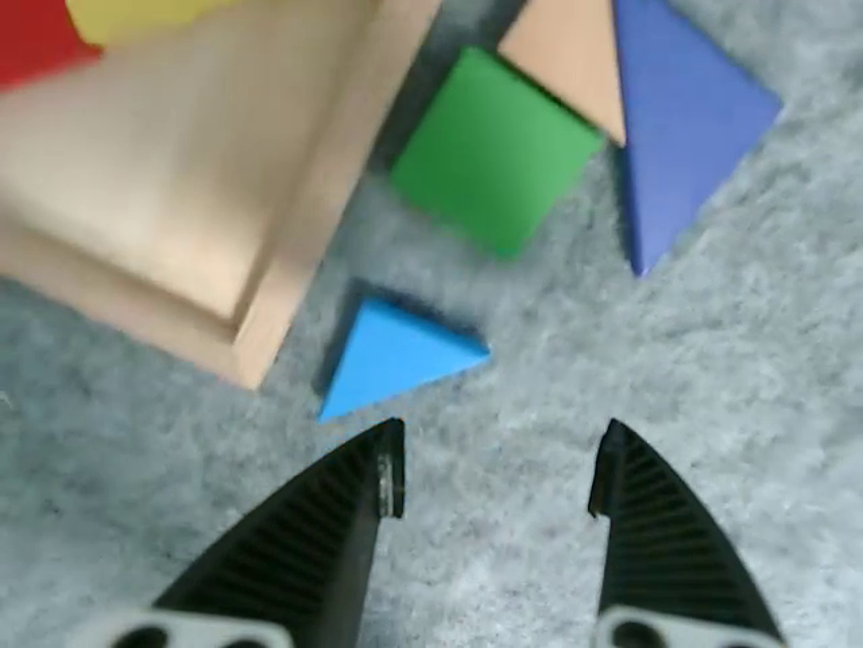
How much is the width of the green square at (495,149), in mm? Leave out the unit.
34
